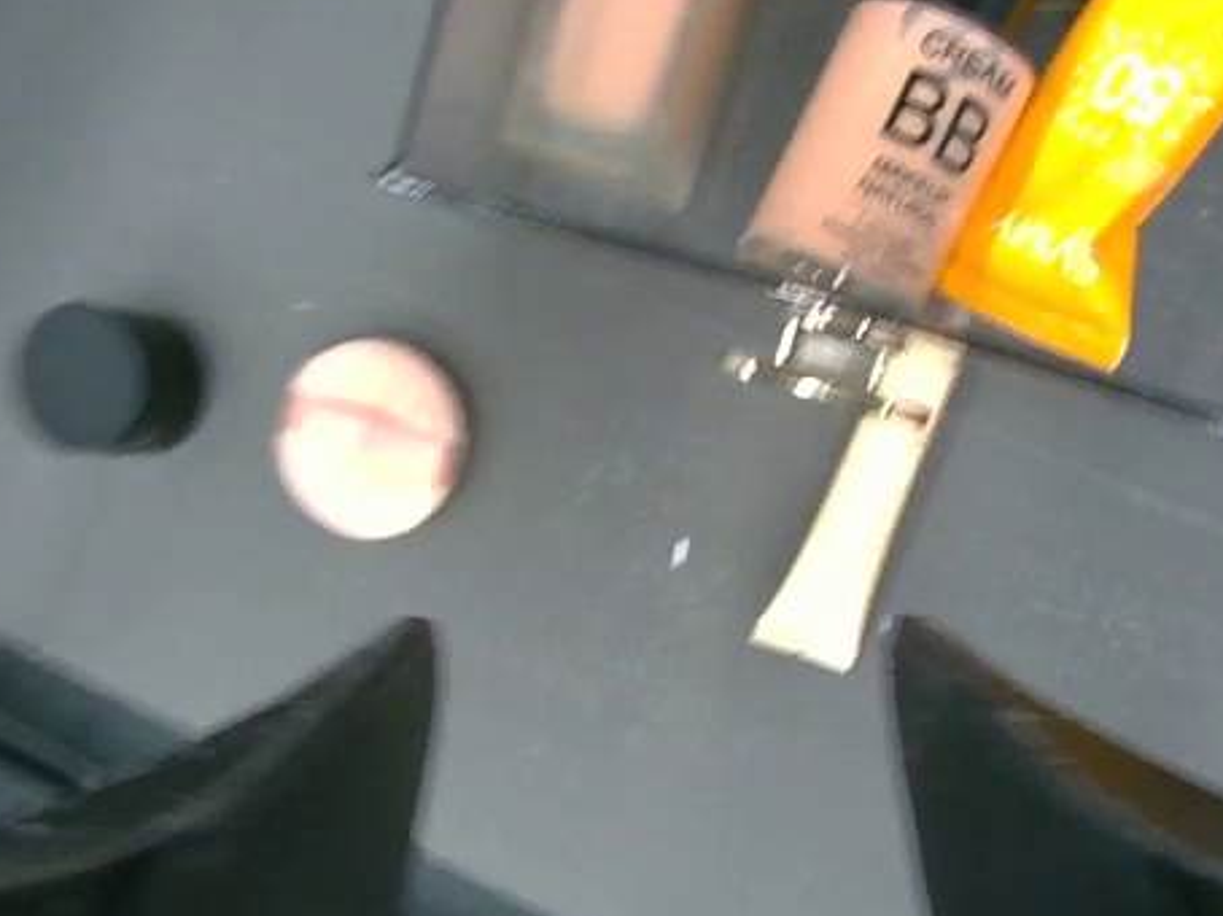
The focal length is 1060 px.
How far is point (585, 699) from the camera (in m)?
0.317
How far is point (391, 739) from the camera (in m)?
0.121
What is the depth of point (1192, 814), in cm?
8.1
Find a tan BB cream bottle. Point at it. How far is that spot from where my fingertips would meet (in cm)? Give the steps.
Where the fingertips would meet: at (662, 637), depth ≈ 14.9 cm
Tan BB cream bottle: at (919, 95), depth ≈ 18.4 cm
Ahead = object depth − fingertip depth = 18.4 − 14.9 = 3.5 cm
Right of the fingertips ≈ 4.4 cm
Down from the fingertips ≈ -9.0 cm
Straight-line distance = √(ahead² + right² + down²) = √(3.5² + 4.4² + (-9.0)²) = 10.6 cm
